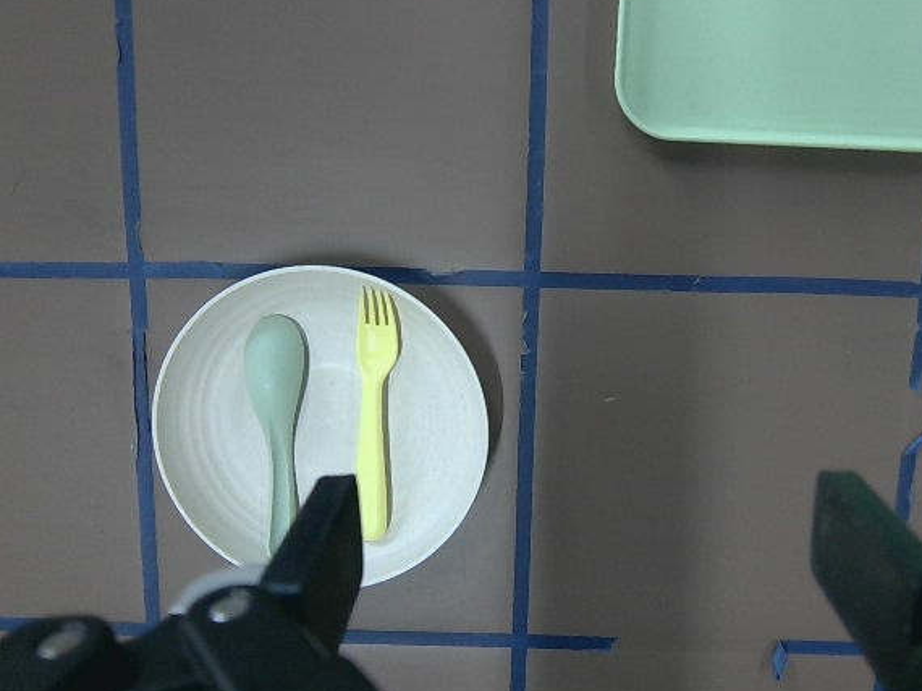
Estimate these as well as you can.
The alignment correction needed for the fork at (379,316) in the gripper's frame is 10.9 cm to the left and 2.7 cm down.
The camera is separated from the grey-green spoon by 45.6 cm.
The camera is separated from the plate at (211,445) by 46.8 cm.
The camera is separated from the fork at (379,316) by 45.5 cm.
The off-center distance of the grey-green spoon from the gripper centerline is 17.2 cm to the left.
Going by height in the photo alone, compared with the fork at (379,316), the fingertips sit lower.
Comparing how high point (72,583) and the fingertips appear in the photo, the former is lower.
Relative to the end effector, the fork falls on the left.
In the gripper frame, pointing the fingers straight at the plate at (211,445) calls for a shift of 21.6 cm to the left and 10.8 cm down.
